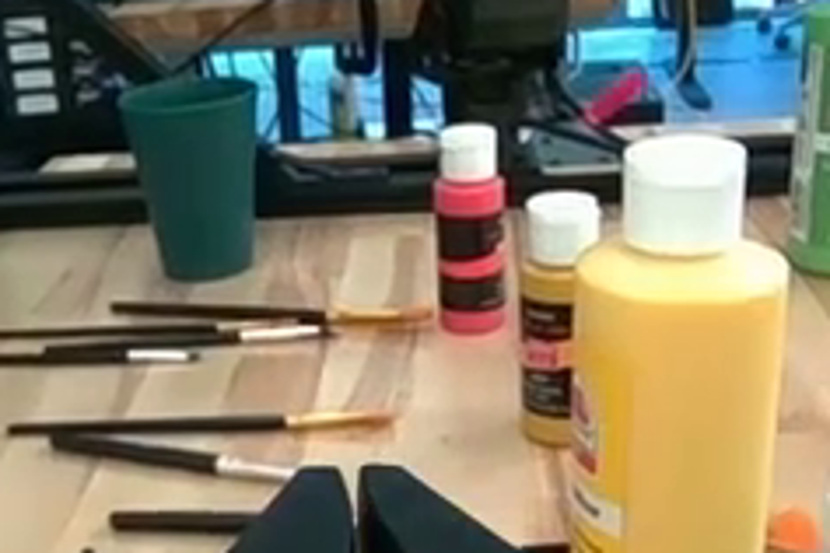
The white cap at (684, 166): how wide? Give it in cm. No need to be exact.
Approximately 3 centimeters.

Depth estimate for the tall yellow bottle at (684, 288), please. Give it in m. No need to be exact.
The depth is 0.26 meters.

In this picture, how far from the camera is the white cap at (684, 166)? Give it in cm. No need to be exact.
It's about 26 centimeters away.

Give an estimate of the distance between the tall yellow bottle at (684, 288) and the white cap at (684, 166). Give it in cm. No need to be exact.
About 3 centimeters.

